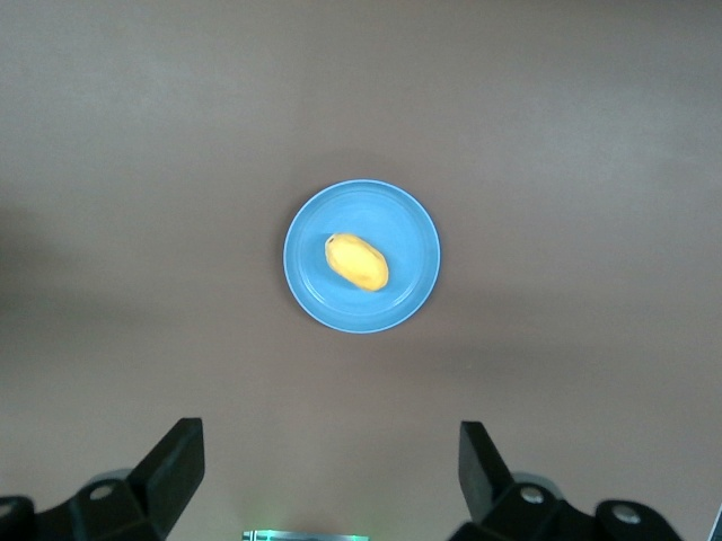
> Along the gripper's own up/down axis, how far is the plate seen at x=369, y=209 from the gripper's pointing line? A rough figure will do. Tell me briefly.
Approximately 4 inches up.
> In the photo, does the plate appear to the left of the hand?
nope
> The plate: still ahead of the fingertips after they advance 30 inches in the direction they face?
nope
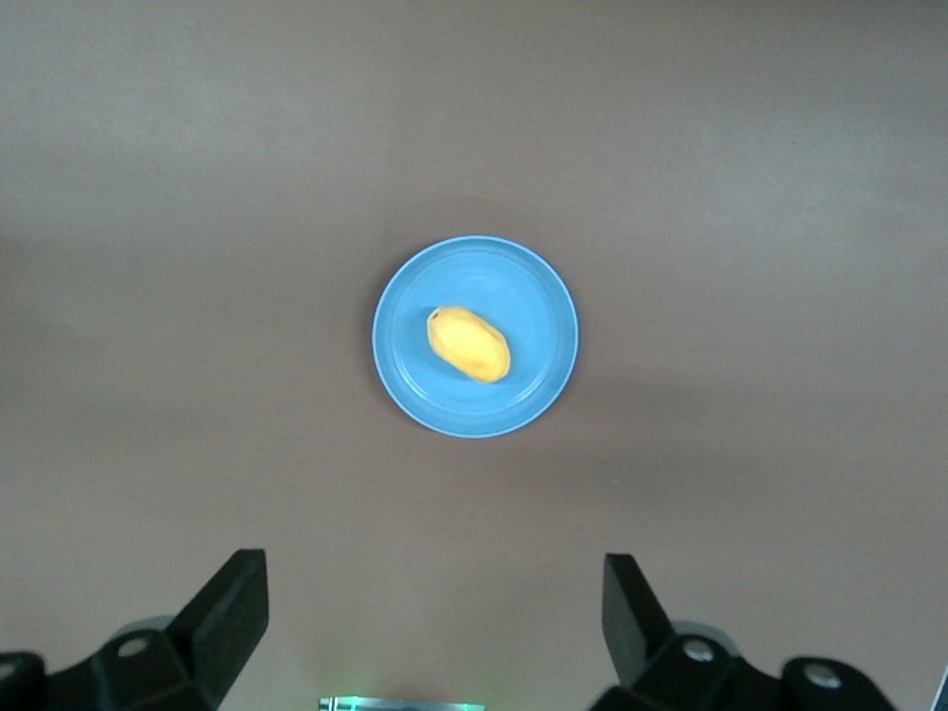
> Along the gripper's own up/down axis, how far is the plate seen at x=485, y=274 from the gripper's pointing line? A rough figure will do. Tell me briefly.
Approximately 4 inches up.
> In the photo, does the plate appear to the left of the hand?
nope
> The plate: still ahead of the fingertips after they advance 7 inches in the direction they face?
yep
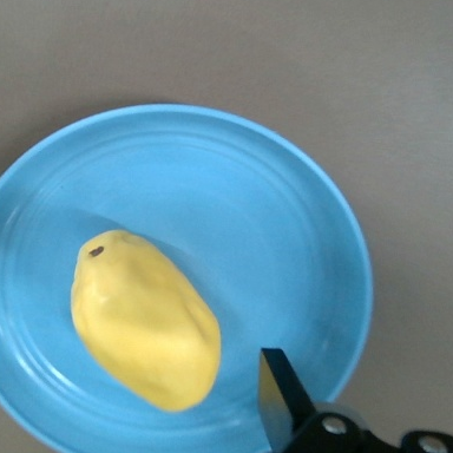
> In the photo, does the plate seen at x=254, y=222 appear to the left of the hand?
nope
> The plate: still ahead of the fingertips after they advance 5 inches in the direction they face?
nope
